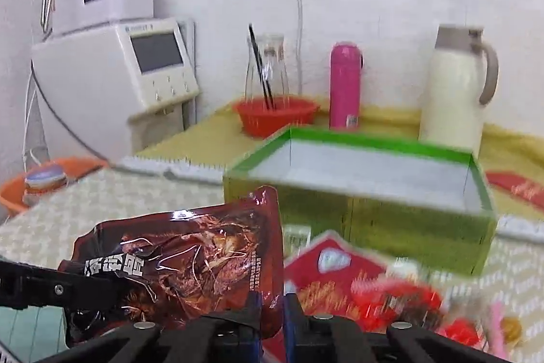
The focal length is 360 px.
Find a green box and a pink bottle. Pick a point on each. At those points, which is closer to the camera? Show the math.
Green box: at (381, 175), depth ≈ 52.7 cm
Pink bottle: at (346, 59), depth ≈ 68.3 cm
Comparison: 52.7 < 68.3
Closer: green box
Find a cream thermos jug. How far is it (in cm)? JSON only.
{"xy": [459, 90], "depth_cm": 58.4}
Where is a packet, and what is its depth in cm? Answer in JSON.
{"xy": [188, 264], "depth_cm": 18.1}
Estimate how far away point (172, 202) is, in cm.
48.6
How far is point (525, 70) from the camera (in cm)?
59.6
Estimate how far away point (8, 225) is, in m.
0.430
